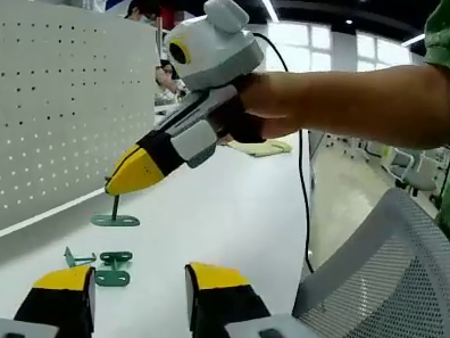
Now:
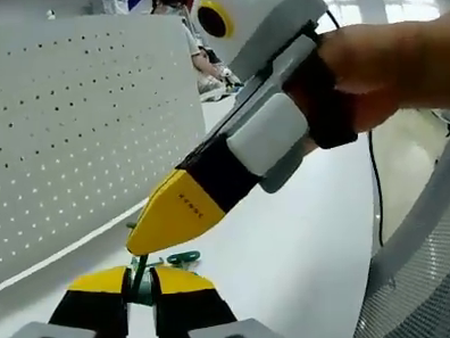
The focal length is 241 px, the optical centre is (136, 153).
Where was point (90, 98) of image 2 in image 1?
[52, 86]
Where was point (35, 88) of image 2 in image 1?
[2, 65]
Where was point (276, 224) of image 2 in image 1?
[209, 239]
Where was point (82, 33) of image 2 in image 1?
[57, 21]
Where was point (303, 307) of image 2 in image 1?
hidden
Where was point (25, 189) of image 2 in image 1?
out of view
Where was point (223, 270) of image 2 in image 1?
[152, 273]
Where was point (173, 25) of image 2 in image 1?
[143, 34]
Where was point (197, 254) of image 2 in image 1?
[129, 255]
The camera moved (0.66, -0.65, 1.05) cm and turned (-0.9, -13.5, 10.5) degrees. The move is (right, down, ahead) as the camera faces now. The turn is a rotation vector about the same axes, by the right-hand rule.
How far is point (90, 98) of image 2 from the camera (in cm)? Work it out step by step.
In image 1: (52, 86)
Lens distortion: too large to triangulate
Estimated depth ≈ 38.5 cm
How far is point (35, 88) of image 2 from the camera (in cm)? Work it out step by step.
In image 1: (2, 65)
Lens distortion: too large to triangulate
Estimated depth ≈ 32.5 cm
